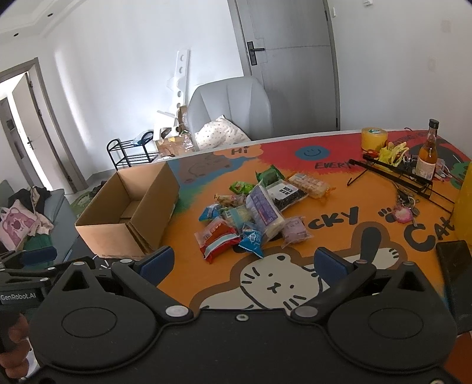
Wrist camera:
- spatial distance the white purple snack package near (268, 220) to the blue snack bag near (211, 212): 4.6 inches
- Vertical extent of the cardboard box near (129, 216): 4.0 inches
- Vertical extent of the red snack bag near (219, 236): 1.3 inches
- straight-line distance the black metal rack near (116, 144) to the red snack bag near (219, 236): 97.0 inches
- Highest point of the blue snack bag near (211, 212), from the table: 1.3 inches
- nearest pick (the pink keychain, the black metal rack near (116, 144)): the pink keychain
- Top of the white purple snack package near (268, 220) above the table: 1.8 inches
